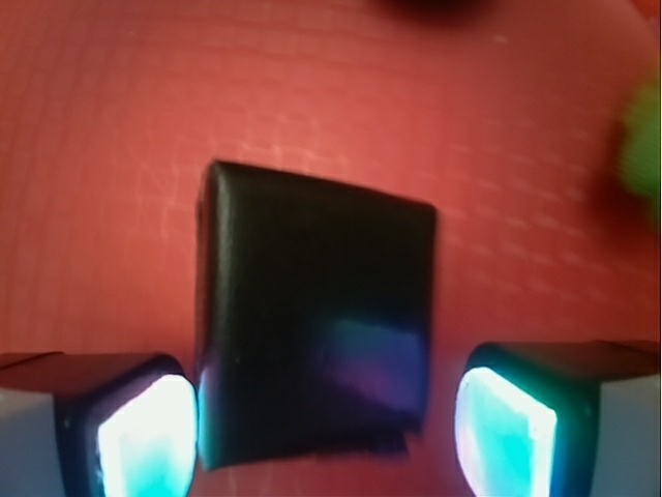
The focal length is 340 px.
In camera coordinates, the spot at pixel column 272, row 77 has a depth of 9 cm.
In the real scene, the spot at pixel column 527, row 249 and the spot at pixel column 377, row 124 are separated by 5 cm, point to point.
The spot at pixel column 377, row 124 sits 9 cm from the camera.
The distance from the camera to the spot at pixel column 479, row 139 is 9 cm.
